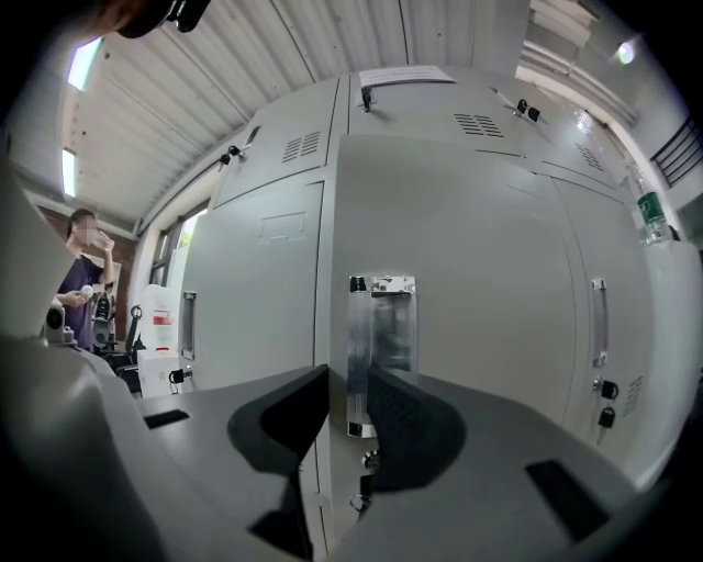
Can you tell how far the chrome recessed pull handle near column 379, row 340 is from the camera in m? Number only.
0.11

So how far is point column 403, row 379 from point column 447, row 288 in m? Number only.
0.09

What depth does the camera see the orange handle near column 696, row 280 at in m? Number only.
orange handle not visible

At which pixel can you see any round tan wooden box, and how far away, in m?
round tan wooden box not found

